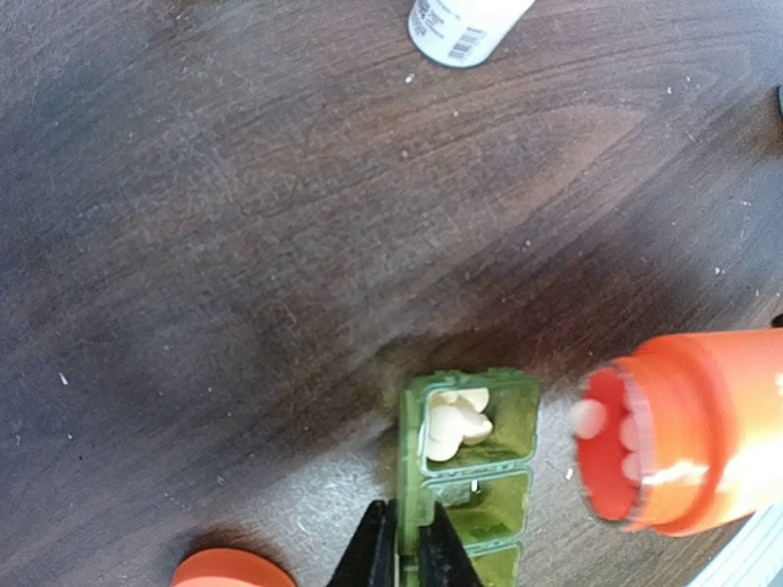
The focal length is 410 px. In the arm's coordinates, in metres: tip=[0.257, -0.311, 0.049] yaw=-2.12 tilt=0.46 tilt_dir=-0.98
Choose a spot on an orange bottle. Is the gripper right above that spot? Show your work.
Orange bottle: pixel (689, 406)
Where the gripper would land: (406, 518)
Offset right in the picture ≈ 0.052 m
Offset up in the picture ≈ 0.033 m
Picture right, in the arm's axes = (cos(yaw), sin(yaw)) = (cos(-2.12), sin(-2.12)) = (-0.522, -0.853)
Picture up, in the arm's axes = (-sin(yaw), cos(yaw)) = (0.853, -0.522)
Move = offset right × picture right + offset up × picture up = 0.052 × (-0.522, -0.853) + 0.033 × (0.853, -0.522) = (0.001, -0.062) m
New position = tip + move = (0.257, -0.311) + (0.001, -0.062) = (0.258, -0.373) m
Length of the move = √(0.001² + (-0.062)²) = 0.062 m
Lined up (within 0.02 m)? 0.062 ≥ 0.02, so no
